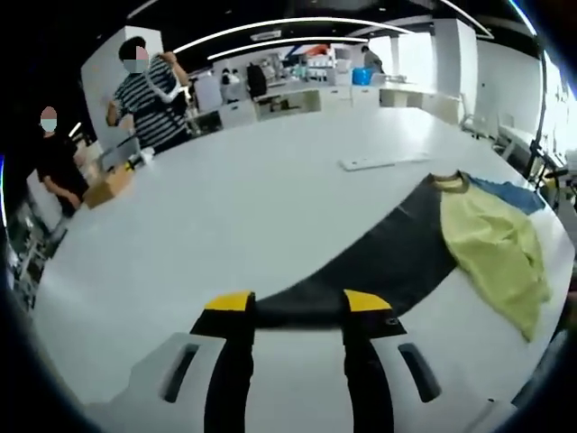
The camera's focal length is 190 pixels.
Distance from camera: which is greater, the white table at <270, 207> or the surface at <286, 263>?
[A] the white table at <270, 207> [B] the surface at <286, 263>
A
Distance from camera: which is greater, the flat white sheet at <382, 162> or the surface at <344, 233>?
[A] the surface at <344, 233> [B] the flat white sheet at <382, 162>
B
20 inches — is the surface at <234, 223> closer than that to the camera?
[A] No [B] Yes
B
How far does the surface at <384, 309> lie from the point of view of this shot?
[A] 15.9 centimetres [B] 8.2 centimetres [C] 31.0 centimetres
B
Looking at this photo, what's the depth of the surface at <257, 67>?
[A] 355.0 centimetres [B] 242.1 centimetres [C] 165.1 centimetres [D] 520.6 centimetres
C
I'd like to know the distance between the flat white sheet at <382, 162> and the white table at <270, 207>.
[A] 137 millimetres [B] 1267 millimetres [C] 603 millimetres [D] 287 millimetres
D
